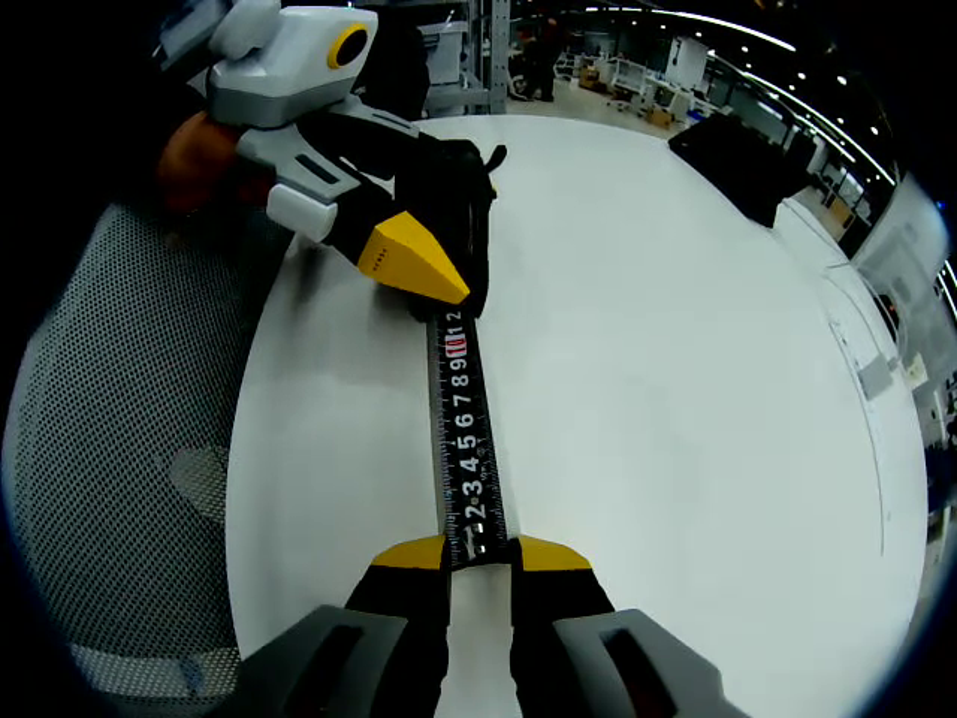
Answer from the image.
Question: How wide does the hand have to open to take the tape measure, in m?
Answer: 0.023 m

